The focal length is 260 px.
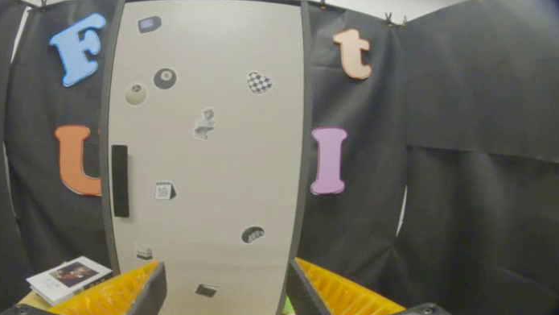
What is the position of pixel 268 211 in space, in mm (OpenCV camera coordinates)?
(-20, 121, 501)

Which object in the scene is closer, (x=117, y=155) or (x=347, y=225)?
(x=117, y=155)

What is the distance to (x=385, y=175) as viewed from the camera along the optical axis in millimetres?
1254

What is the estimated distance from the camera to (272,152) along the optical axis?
19.25 inches

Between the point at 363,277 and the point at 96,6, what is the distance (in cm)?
215.1

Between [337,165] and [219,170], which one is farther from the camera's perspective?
[337,165]

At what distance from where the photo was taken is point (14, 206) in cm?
70.2

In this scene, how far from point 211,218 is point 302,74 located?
367 mm

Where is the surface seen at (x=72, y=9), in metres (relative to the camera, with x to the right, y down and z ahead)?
(-0.935, -0.872, 0.741)

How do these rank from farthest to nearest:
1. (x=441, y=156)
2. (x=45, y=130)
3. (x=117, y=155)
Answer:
(x=441, y=156)
(x=45, y=130)
(x=117, y=155)

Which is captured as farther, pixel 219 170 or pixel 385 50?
pixel 385 50

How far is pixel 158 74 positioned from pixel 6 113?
1030 mm

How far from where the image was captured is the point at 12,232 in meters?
0.658

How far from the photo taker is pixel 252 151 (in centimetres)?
47.9

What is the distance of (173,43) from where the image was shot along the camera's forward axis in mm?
420

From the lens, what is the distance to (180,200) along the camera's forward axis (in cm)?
45.7

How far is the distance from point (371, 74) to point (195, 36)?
1011mm

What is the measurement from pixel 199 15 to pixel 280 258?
60.0 centimetres

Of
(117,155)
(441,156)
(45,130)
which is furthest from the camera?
(441,156)

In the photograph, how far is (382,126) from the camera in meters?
1.240

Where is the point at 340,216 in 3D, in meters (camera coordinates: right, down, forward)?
(0.308, 0.319, 1.211)

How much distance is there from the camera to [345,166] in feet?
3.910

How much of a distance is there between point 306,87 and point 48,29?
1.296 m
